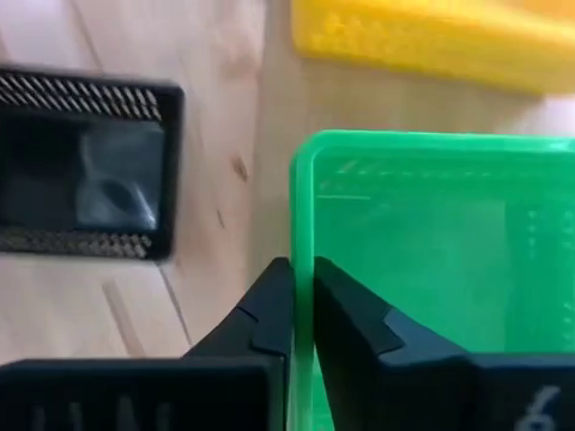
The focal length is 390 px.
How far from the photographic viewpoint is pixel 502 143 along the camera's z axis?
111 mm

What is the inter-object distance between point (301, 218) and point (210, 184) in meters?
0.215

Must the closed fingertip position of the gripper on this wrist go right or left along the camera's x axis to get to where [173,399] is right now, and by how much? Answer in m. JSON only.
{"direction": "left", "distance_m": 0.016}

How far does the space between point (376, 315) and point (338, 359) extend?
1.4cm

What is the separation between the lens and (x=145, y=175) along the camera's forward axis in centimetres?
28.9

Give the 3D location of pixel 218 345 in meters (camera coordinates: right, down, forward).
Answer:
(-0.011, 0.021, 0.062)

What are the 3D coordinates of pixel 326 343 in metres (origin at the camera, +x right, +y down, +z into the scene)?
(0.009, 0.028, 0.088)

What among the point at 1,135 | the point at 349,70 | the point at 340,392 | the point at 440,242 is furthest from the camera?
the point at 349,70

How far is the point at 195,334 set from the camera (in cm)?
29.6

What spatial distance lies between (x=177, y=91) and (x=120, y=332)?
0.587 ft

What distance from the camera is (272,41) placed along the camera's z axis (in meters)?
0.310

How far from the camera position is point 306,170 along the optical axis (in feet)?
0.318

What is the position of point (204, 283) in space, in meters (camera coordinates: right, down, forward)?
(-0.064, 0.052, 0.298)

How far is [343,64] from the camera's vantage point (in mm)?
320

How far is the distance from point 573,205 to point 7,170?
35.1cm

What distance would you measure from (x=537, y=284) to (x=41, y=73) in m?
0.306

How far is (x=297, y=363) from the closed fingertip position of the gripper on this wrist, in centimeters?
2.2

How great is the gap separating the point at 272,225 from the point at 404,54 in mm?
160

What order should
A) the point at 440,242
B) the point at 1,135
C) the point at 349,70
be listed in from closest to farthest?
1. the point at 440,242
2. the point at 1,135
3. the point at 349,70

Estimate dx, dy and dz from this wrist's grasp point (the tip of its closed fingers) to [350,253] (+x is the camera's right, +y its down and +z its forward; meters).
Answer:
(0.024, 0.000, 0.081)

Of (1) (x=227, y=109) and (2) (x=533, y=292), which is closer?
(2) (x=533, y=292)

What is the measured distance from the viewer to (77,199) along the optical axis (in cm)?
28.0

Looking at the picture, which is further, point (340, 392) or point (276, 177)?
point (276, 177)

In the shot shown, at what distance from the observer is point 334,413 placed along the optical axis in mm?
84

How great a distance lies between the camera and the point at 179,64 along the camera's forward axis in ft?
0.972

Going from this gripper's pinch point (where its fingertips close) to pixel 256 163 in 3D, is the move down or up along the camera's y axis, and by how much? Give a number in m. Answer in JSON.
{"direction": "up", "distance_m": 0.059}

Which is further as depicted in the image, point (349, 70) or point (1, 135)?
point (349, 70)
